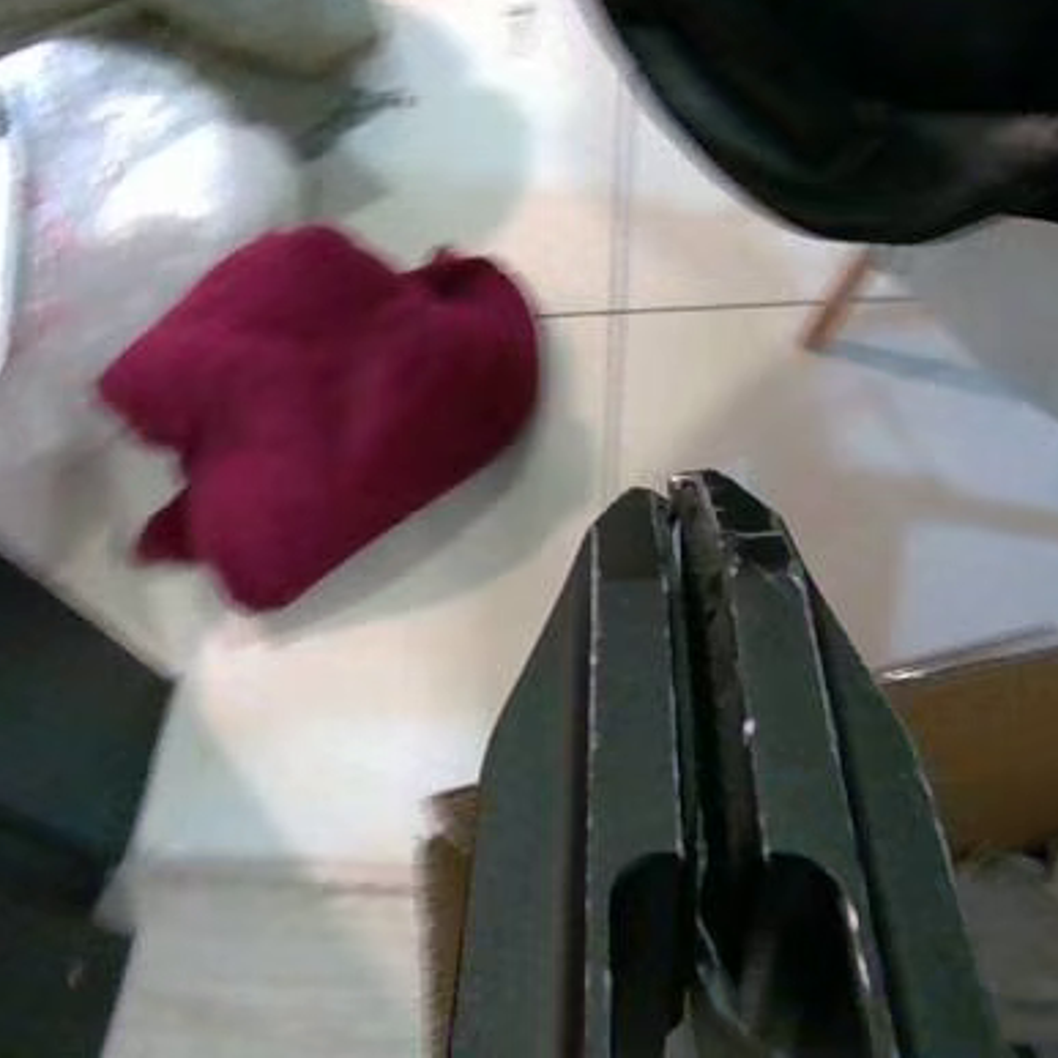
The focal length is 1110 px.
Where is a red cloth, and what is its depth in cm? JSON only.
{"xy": [326, 386], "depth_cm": 86.8}
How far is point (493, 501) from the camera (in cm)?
96.4
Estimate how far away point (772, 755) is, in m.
0.070
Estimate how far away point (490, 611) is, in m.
0.910
